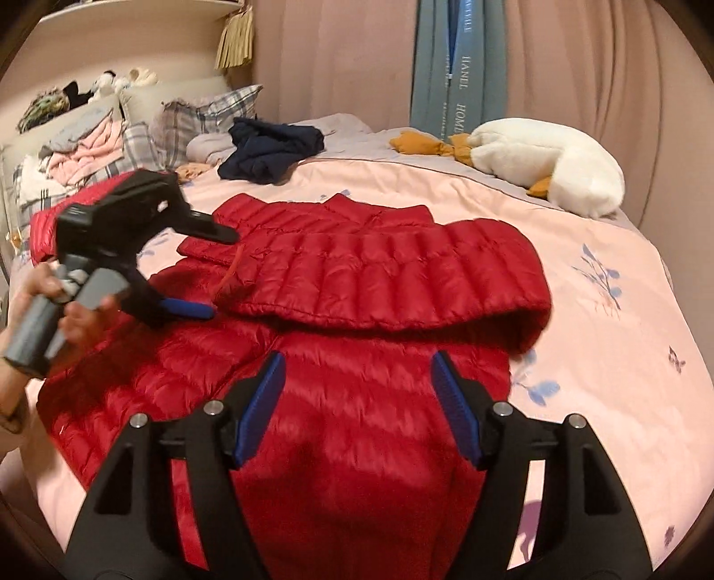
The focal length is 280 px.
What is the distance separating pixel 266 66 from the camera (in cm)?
118.7

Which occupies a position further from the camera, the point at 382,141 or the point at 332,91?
the point at 332,91

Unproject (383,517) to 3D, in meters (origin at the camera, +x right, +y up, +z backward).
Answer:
(0.014, -0.128, -0.112)

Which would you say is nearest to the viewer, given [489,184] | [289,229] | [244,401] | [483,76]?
[244,401]

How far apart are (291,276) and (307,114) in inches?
57.03

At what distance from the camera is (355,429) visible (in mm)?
160

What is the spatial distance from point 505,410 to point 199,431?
0.091 meters

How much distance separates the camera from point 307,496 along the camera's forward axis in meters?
0.118

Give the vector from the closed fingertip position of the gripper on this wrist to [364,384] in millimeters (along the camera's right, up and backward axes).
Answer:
(3, -34, -59)

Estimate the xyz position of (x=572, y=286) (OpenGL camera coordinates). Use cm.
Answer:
(33.6, -0.1, -33.6)

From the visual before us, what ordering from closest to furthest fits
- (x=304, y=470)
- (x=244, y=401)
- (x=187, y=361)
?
(x=244, y=401) → (x=304, y=470) → (x=187, y=361)

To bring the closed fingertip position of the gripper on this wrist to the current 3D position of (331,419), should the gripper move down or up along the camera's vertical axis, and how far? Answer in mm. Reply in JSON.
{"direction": "down", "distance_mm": 50}

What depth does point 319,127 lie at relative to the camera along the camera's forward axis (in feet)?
3.691

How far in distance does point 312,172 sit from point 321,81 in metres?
0.955

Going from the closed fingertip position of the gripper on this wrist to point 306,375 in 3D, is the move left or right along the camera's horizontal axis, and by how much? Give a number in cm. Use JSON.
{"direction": "left", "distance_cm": 3.9}

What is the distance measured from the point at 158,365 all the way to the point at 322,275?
172 millimetres

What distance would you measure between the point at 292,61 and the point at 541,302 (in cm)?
168.7

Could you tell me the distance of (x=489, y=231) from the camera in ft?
0.837

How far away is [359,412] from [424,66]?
138.2cm

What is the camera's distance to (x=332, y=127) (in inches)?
45.73

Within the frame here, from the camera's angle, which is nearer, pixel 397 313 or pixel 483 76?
pixel 397 313

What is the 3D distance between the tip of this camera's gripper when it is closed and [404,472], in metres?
0.081

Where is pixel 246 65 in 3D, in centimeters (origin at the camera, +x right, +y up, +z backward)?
(-69.6, 137.8, -119.8)

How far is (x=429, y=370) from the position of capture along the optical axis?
0.652 ft

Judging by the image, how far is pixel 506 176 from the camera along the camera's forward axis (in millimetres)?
626

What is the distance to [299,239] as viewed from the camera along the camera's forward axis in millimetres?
304

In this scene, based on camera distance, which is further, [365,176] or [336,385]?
[365,176]
